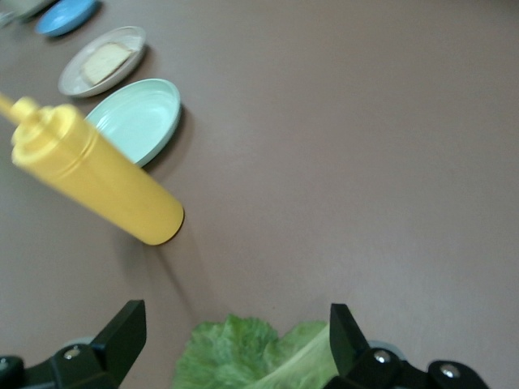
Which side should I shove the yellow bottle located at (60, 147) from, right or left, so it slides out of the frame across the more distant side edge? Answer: left
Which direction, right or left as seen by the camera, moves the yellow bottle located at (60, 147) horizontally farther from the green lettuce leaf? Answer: left
